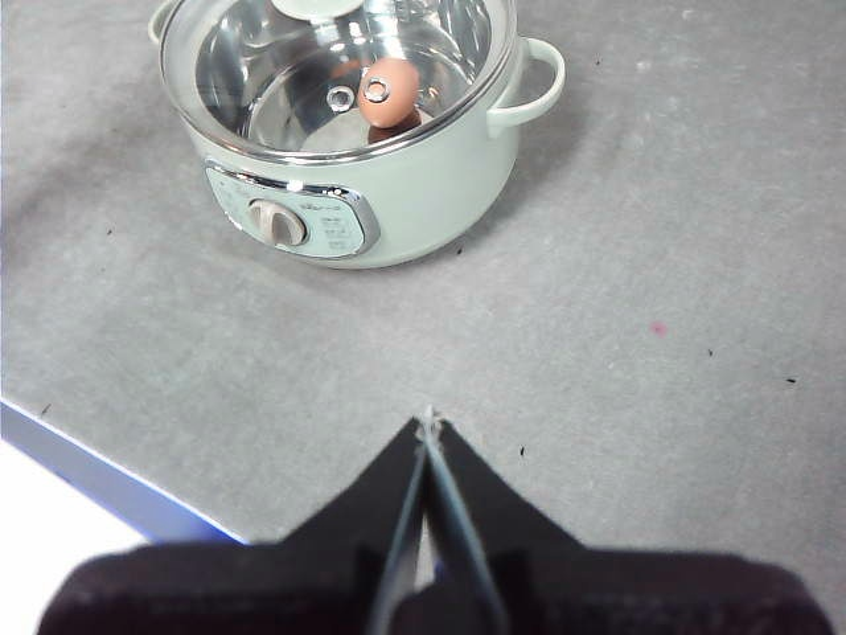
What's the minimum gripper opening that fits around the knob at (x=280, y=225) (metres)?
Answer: 0.033 m
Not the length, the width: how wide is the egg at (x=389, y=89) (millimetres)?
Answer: 40 mm
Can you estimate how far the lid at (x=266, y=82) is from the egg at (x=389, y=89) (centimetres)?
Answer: 11.7 cm
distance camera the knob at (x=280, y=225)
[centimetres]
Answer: 38.8 cm
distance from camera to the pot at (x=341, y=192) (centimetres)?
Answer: 36.6 cm
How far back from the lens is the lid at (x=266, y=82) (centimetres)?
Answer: 46.7 cm
